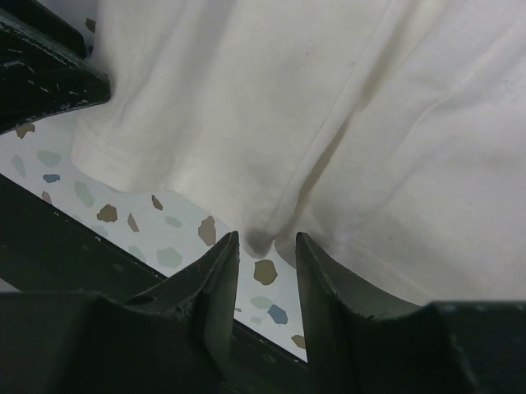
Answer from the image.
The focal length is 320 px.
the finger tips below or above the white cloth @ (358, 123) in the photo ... below
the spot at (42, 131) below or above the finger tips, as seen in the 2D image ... above
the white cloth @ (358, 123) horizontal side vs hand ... right
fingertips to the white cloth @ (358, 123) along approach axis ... 2.0 centimeters
